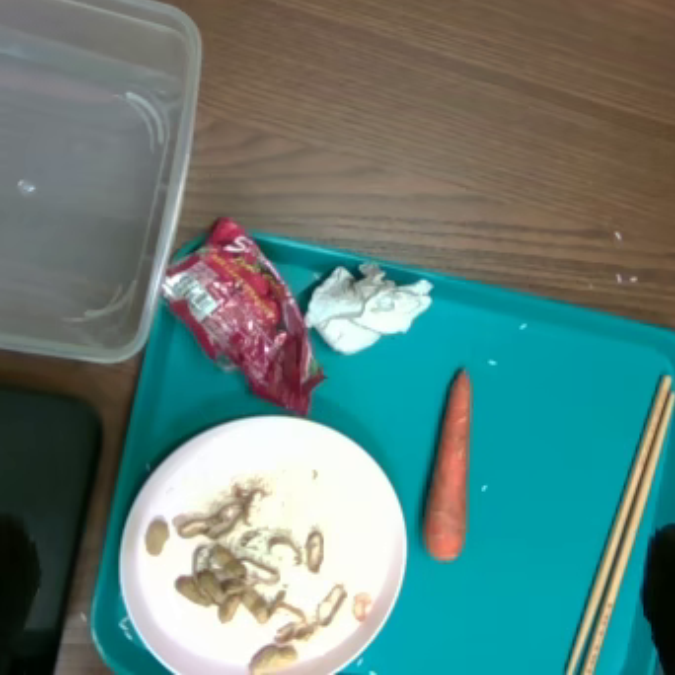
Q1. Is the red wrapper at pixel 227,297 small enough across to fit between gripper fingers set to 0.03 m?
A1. no

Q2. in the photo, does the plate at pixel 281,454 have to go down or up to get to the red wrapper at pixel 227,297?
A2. up

